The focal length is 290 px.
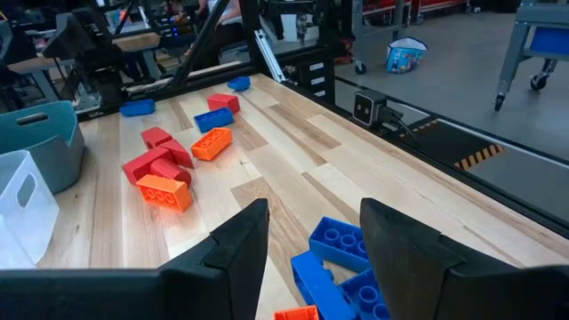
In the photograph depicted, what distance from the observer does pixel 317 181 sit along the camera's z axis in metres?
0.363

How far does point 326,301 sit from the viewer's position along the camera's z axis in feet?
0.675

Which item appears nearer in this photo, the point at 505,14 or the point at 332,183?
the point at 332,183

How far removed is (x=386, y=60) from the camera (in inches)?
152.10

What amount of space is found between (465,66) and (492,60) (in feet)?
1.137

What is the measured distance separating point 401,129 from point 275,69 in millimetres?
416

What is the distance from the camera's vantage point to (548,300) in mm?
38

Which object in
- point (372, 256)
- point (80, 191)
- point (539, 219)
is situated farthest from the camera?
point (80, 191)

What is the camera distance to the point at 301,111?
1.803ft

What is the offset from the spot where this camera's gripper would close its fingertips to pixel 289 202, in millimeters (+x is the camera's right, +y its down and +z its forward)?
(-7, 27, 228)

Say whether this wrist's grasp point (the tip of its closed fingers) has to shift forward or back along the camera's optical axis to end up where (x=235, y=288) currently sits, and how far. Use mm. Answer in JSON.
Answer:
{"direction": "back", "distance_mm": 47}

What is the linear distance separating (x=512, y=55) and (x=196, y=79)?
2313 mm

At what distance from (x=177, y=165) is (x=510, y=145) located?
7.463 ft

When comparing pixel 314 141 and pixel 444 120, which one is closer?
pixel 314 141

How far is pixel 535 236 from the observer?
10.09 inches

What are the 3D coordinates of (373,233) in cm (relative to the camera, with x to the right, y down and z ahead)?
(2.8, 2.3, 9.2)

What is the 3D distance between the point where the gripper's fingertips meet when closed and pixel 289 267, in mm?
173

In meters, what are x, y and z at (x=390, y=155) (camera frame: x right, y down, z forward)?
(0.141, -0.010, 0.393)

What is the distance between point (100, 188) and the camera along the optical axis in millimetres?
412

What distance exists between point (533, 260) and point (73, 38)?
2.189 feet

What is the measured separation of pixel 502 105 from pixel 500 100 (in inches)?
5.63

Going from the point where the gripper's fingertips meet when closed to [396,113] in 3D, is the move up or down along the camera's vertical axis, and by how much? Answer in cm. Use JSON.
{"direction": "up", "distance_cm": 9.1}

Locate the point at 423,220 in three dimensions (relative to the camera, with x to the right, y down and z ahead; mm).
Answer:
(137, 59, 289)

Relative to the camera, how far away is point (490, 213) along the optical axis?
0.284 metres

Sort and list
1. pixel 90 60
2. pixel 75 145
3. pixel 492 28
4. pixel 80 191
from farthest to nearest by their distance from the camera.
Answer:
1. pixel 492 28
2. pixel 90 60
3. pixel 75 145
4. pixel 80 191

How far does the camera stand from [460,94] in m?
2.762
